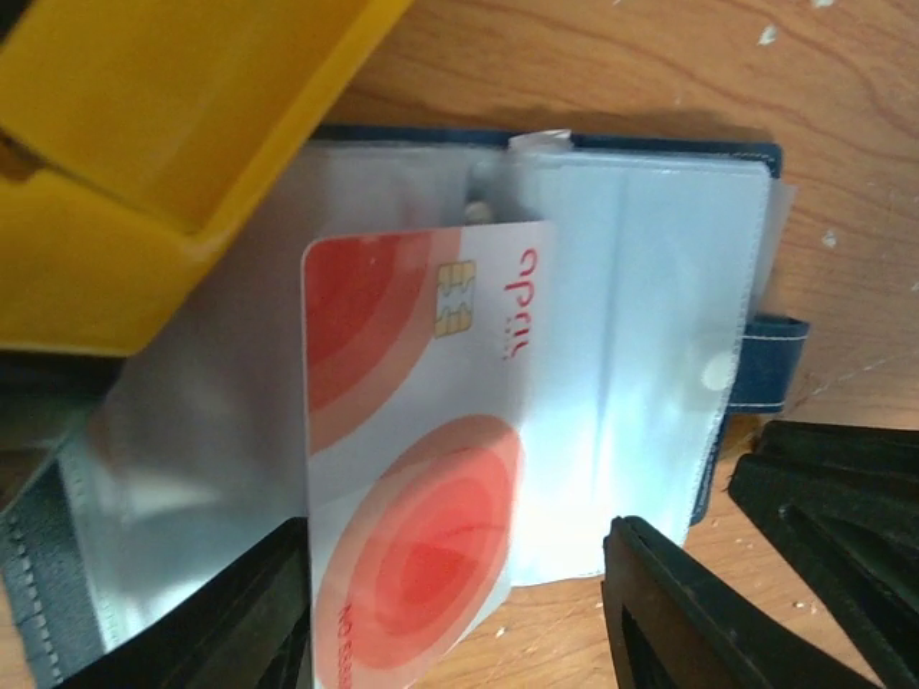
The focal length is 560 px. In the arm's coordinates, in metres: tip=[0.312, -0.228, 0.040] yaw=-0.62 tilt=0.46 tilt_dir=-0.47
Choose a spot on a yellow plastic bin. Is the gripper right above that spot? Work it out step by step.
Yellow plastic bin: pixel (154, 115)
Where the gripper would land: (445, 527)
Error right in the picture ≈ -0.034 m
Error up in the picture ≈ 0.068 m
Picture right, in the arm's axes = (cos(yaw), sin(yaw)) = (cos(-0.62), sin(-0.62)) = (0.814, -0.581)
Picture up, in the arm's axes = (-sin(yaw), cos(yaw)) = (0.581, 0.814)
Move = error right · picture right + error up · picture up = -0.034 · (0.814, -0.581) + 0.068 · (0.581, 0.814) = (0.012, 0.075) m
Target = tip + move = (0.312, -0.228) + (0.012, 0.075) = (0.324, -0.153) m
Distance to move = √(0.012² + 0.075²) = 0.076 m
Lined up (within 0.02 m)? 0.076 ≥ 0.02, so no
